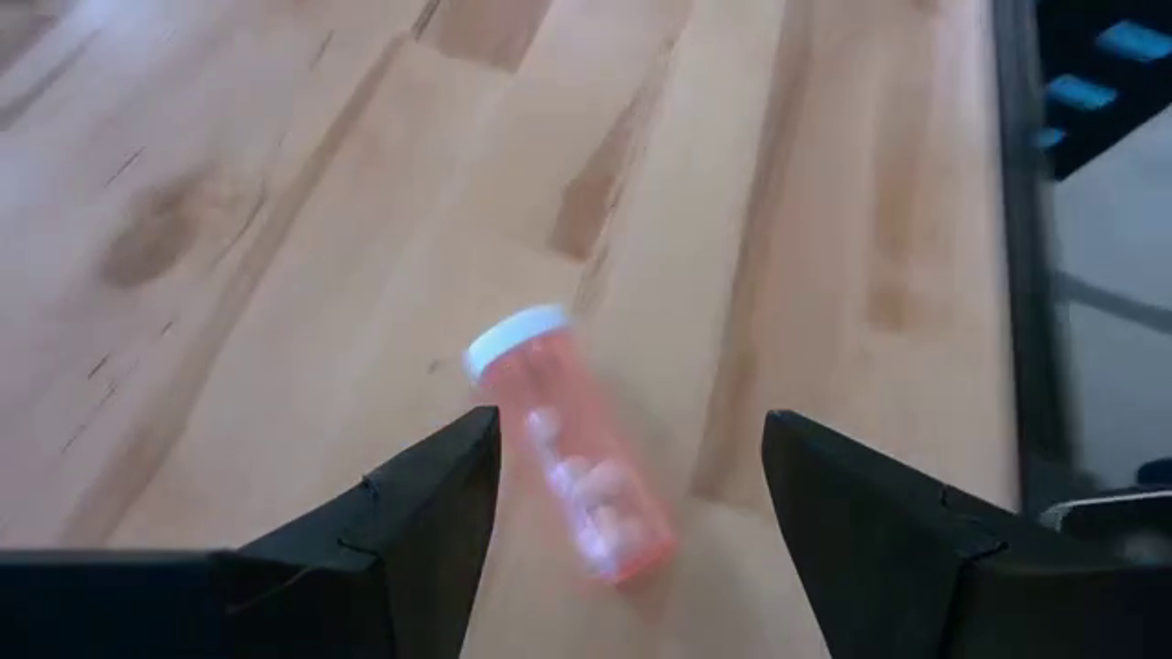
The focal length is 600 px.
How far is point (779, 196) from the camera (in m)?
0.20
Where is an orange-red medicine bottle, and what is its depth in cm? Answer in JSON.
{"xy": [577, 465], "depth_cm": 14.7}
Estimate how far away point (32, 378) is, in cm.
13.8
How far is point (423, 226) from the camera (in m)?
0.17
